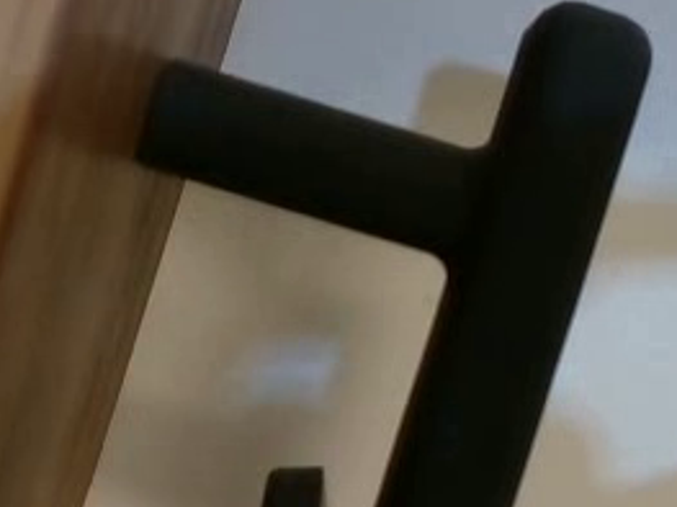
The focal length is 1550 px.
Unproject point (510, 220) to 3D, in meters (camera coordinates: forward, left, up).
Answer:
(0.174, -0.019, 0.004)

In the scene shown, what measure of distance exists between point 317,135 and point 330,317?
7.8 centimetres

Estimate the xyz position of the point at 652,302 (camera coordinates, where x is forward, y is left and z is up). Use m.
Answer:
(0.253, -0.051, -0.008)

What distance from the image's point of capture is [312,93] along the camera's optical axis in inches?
10.01

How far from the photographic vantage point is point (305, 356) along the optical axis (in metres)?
0.255

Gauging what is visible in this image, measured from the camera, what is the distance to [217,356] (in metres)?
0.255

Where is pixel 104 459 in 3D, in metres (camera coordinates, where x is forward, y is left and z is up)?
(0.256, 0.038, -0.034)

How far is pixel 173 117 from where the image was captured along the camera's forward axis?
0.181 metres

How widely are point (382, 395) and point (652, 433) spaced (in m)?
0.045

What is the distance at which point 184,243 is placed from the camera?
25.5cm

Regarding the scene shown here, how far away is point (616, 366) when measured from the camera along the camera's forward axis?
25.3cm

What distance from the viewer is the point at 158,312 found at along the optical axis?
0.256 m

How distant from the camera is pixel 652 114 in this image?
253mm

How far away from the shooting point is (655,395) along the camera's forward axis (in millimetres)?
253
